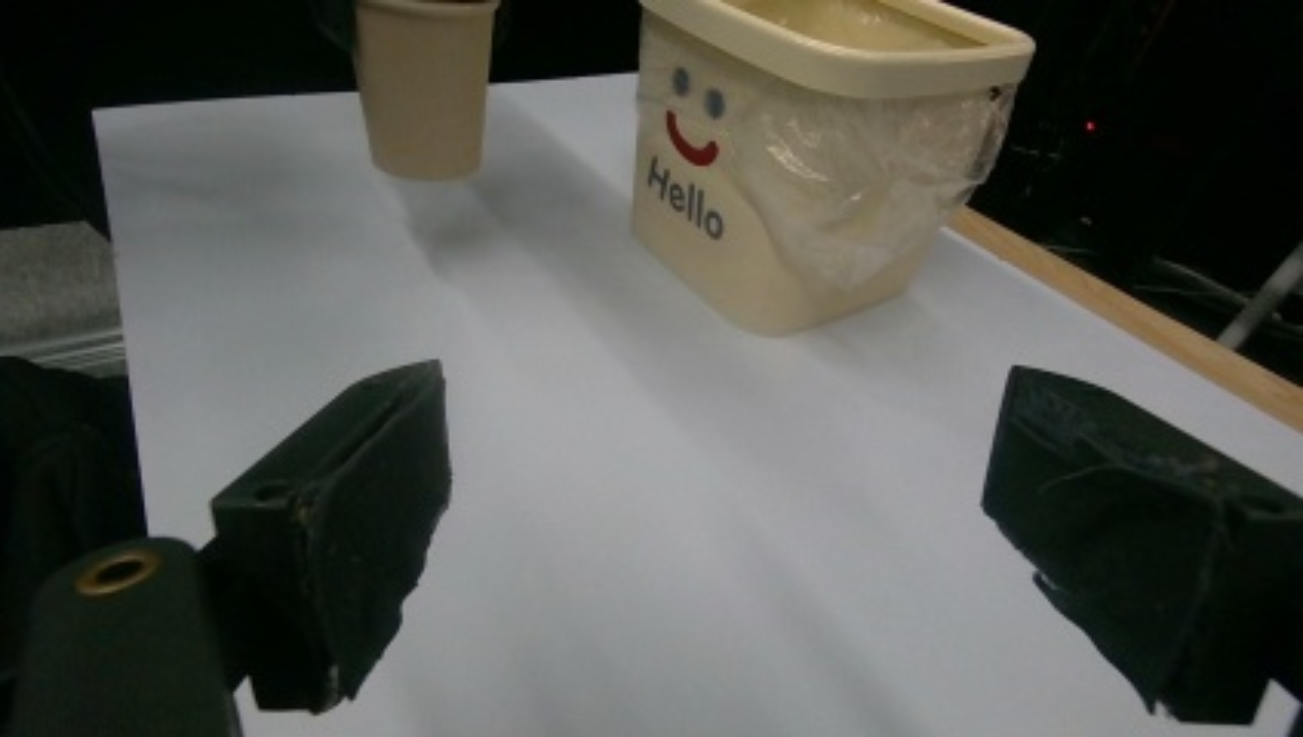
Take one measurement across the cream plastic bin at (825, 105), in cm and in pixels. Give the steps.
True size ≈ 18.8 cm
Edges: (637, 167), (991, 167)
Apparent size = 991 - 637 = 354 px
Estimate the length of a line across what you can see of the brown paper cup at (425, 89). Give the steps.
True size ≈ 5.4 cm
Edges: (361, 89), (487, 89)
Apparent size = 487 - 361 = 126 px
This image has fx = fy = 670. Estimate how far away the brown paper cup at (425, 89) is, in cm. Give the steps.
Distance from the camera = focal length · true size / apparent size = 670 · 5.4 / 126 = 28.7 cm
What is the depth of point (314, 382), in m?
0.293
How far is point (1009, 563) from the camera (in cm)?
26.3
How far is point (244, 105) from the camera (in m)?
0.500
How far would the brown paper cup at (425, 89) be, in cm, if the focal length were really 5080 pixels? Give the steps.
Distance from the camera = focal length · true size / apparent size = 5080 · 5.4 / 126 = 217.7 cm
